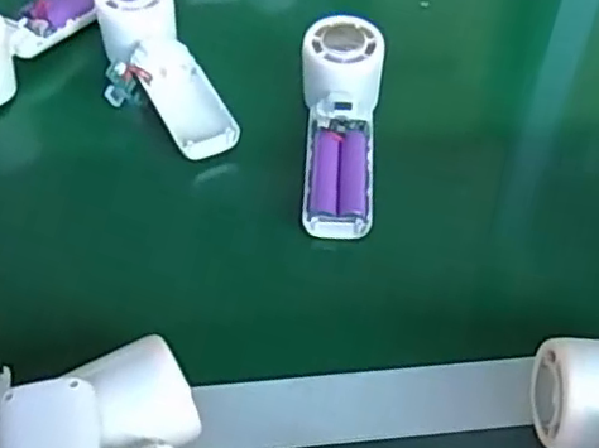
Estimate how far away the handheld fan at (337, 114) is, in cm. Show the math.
Opposite edges: (343, 15), (342, 240)
Real size ≈ 15.5 cm
Size in pixels = √((343 − 342)² + (240 − 15)²) = 225 px
Focal length ≈ 790 px
Distance = focal length × real size ÷ size in pixels = 790 × 15.5 ÷ 225 = 54.4 cm
